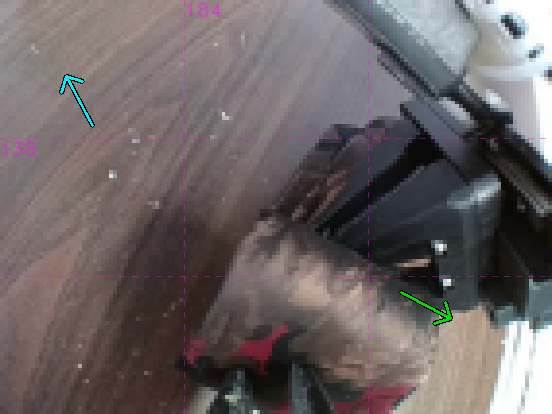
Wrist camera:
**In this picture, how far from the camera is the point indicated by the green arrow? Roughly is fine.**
0.18 meters.

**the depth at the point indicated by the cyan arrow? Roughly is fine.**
0.15 meters.

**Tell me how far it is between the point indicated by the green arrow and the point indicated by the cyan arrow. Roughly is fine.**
0.26 meters.

